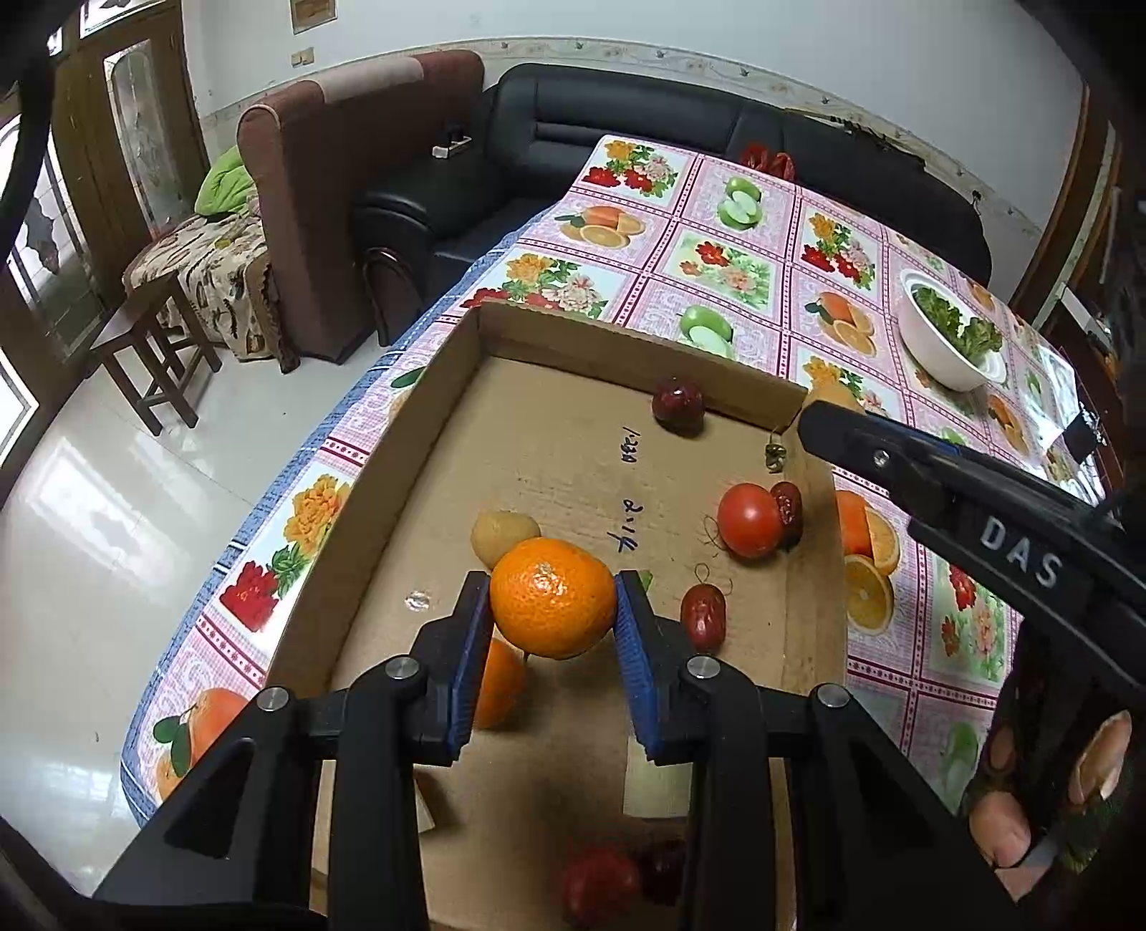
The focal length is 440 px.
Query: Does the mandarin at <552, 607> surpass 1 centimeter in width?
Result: yes
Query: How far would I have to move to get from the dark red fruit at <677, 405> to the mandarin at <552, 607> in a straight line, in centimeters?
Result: About 15.7 centimeters.
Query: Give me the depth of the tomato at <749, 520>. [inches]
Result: 7.1 inches or so.
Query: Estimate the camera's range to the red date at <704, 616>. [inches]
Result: Around 6.4 inches.
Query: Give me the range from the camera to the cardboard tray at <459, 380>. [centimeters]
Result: The camera is 23.8 centimeters from the cardboard tray at <459, 380>.
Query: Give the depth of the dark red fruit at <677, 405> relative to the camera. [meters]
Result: Roughly 0.227 meters.
